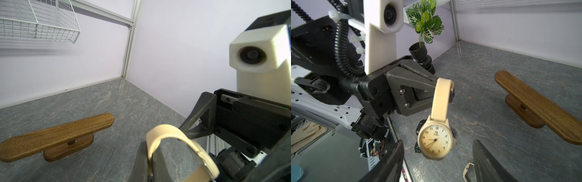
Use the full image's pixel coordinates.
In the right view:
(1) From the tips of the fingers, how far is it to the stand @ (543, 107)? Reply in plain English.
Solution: 32.9 centimetres from the fingertips.
